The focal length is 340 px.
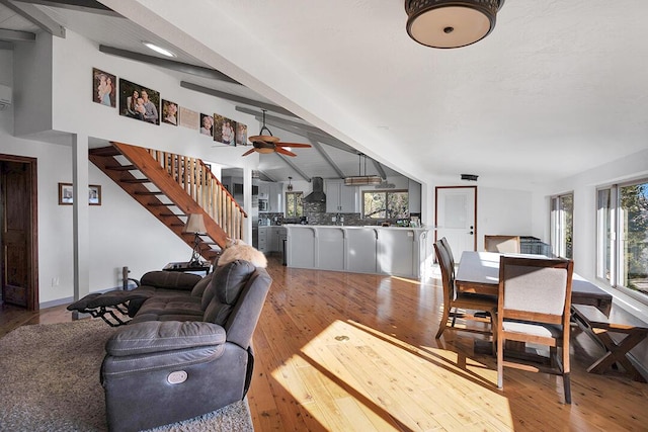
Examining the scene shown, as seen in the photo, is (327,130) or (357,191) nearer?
(327,130)

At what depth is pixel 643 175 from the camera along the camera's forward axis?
3.09 m

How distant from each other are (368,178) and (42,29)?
6313 millimetres

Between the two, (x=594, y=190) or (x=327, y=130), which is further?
(x=594, y=190)

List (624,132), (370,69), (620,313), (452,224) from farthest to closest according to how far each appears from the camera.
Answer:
(452,224) > (620,313) > (624,132) > (370,69)

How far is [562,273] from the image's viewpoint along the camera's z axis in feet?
7.73

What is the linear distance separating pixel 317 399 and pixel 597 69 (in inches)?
100

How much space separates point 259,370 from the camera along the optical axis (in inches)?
109

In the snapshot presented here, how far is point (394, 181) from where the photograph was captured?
9.43 meters

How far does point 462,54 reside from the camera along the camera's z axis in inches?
67.1

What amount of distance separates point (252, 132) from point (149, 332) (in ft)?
20.5

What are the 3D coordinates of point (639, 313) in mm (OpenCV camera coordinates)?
(2815, 868, 2996)

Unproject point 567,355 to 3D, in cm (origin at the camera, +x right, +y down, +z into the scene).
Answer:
(171, 98, 236)

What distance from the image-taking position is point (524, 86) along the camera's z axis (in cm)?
197

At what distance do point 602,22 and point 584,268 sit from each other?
421 cm

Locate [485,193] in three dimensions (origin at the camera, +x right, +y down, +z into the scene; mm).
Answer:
(3928, -542, 8164)

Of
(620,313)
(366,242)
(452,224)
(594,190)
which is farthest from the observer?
(452,224)

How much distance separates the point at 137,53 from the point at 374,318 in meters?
4.81

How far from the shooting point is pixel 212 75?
479 centimetres

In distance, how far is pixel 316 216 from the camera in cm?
1059

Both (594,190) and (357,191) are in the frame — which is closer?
(594,190)

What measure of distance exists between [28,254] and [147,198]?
5.70 feet

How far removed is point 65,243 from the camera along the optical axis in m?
4.89
